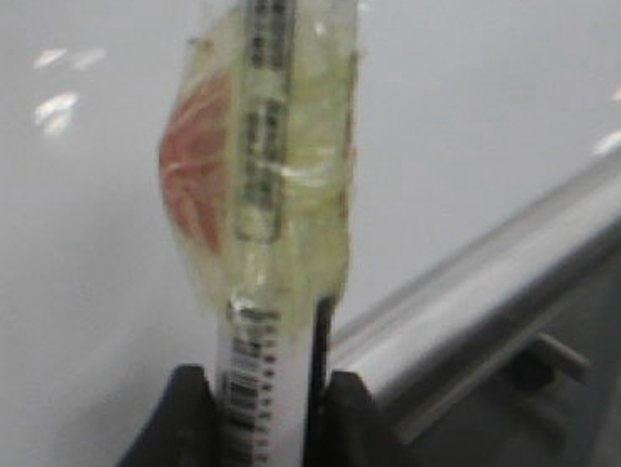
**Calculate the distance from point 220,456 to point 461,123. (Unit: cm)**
14.2

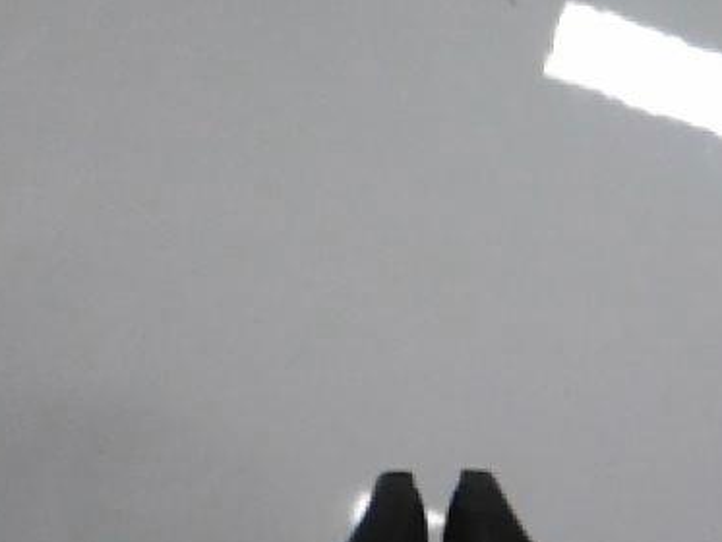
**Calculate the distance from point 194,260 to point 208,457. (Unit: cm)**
6.5

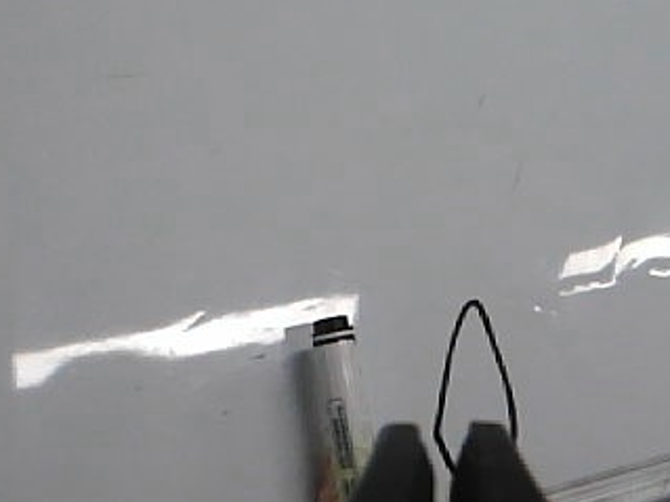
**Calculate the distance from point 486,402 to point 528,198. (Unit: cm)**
8.5

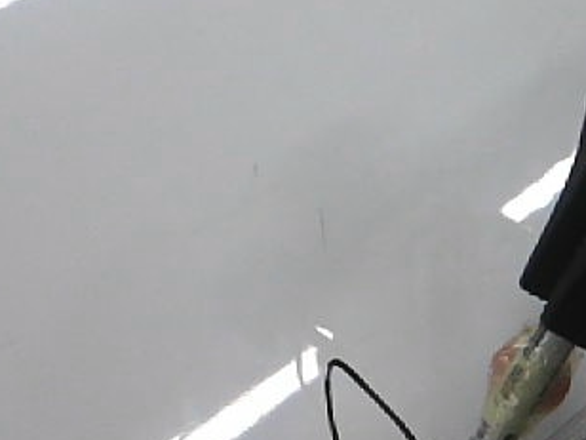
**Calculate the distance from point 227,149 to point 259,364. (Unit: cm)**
8.7

